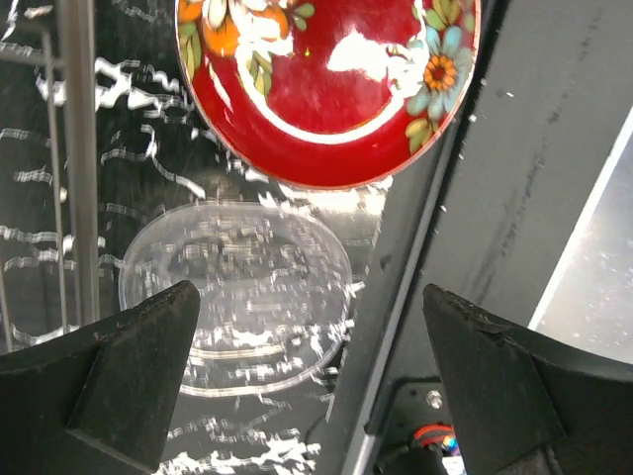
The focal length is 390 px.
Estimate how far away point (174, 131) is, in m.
0.22
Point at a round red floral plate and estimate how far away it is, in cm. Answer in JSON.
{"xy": [328, 93], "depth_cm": 22.0}
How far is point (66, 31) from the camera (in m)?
0.19
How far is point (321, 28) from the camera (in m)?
0.20
